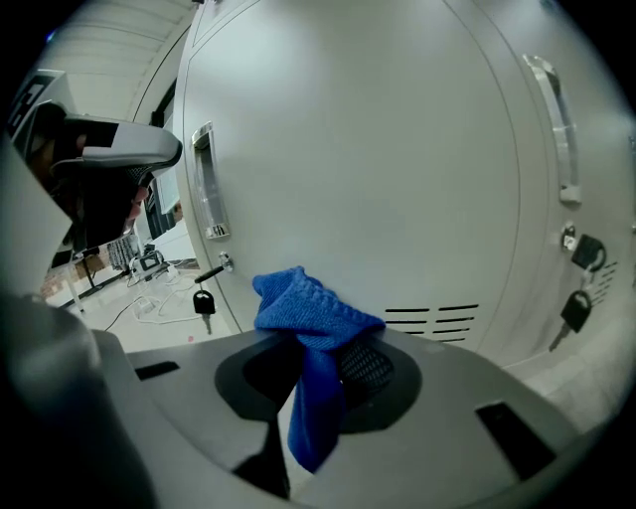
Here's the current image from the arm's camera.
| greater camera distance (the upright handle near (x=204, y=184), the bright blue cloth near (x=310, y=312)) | The upright handle. |
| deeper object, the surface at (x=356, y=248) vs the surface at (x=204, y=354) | The surface at (x=356, y=248). |
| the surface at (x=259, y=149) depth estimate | 86 mm. |
